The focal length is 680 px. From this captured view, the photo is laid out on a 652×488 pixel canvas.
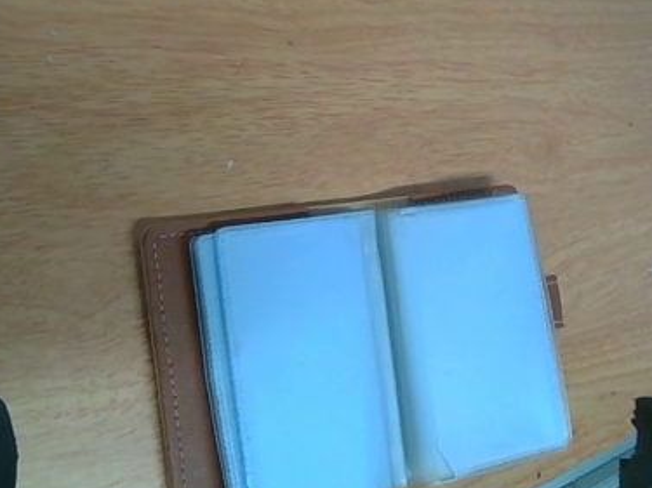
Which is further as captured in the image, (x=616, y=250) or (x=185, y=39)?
(x=616, y=250)

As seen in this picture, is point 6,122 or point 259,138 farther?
point 259,138

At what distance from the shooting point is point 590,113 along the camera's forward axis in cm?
32.9

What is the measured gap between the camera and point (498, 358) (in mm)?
245

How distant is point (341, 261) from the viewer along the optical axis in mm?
223

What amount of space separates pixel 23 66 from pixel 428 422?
0.552 ft

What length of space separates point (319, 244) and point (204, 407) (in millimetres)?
61

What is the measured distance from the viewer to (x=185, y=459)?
194 mm

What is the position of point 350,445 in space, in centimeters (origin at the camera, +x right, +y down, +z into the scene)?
(0.8, 6.3, 22.0)

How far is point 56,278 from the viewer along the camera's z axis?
179 mm

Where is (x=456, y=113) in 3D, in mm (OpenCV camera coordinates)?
(53, -53, 273)

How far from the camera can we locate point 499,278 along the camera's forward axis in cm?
24.9

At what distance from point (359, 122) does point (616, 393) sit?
18.9 centimetres

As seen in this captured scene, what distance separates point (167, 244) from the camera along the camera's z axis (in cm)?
19.6

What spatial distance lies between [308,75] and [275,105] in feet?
0.06

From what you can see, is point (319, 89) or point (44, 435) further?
point (319, 89)

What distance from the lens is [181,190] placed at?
0.20 m

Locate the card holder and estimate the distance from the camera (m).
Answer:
(371, 377), 0.228 m
